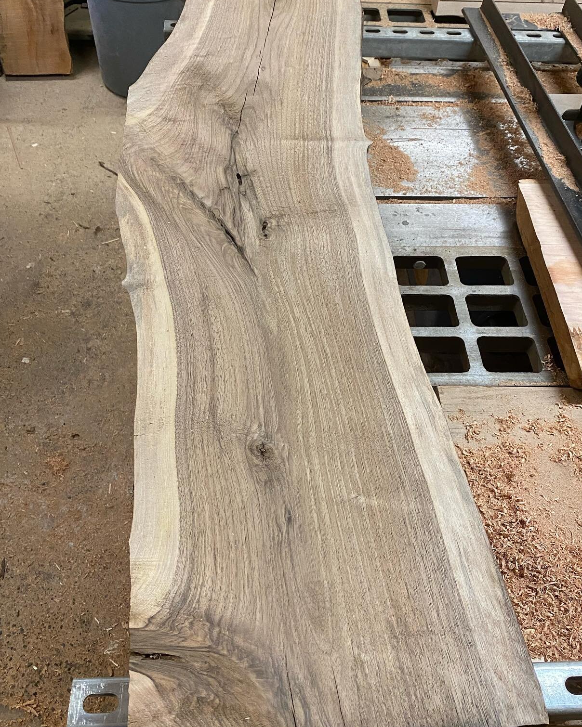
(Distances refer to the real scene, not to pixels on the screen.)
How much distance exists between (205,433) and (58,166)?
96.6 inches

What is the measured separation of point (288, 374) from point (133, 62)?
8.79ft

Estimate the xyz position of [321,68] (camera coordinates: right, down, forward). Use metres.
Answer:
(0.07, -0.66, 1.40)

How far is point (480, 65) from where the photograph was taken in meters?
1.60

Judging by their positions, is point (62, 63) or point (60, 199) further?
point (62, 63)

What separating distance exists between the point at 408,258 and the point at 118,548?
1.21 meters

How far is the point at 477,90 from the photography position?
1.53 metres

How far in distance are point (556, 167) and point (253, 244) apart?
62cm

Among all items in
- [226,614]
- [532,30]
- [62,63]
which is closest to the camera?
[226,614]

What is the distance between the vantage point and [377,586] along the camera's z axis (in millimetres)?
673

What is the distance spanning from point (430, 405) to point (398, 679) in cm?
34

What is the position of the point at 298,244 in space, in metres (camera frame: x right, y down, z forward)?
(0.01, -0.19, 1.03)

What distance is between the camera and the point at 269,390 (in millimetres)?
845

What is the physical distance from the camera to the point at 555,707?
0.65m

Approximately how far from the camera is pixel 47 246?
2.54 meters

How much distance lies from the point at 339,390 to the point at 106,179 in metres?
2.31

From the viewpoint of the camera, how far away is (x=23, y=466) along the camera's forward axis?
1941 mm

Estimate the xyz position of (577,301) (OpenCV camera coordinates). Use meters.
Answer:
(0.46, -0.10, 1.02)

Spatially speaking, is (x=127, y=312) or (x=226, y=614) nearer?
(x=226, y=614)

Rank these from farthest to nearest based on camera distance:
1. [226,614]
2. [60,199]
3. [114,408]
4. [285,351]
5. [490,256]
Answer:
[60,199] > [114,408] > [490,256] > [285,351] > [226,614]

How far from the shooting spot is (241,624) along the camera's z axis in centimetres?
65

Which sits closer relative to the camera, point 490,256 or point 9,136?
point 490,256

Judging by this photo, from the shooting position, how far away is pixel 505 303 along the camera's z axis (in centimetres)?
114
